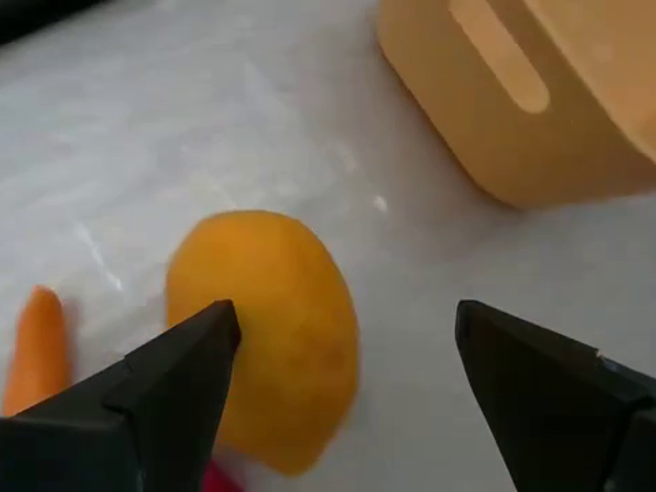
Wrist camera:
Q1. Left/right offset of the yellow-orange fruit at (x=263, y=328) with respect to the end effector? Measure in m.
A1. Around 0.020 m left.

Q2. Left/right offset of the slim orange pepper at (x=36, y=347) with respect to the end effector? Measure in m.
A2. Around 0.087 m left.

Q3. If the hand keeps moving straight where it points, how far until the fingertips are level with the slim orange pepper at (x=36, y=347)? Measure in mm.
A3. Around 13 mm to go.

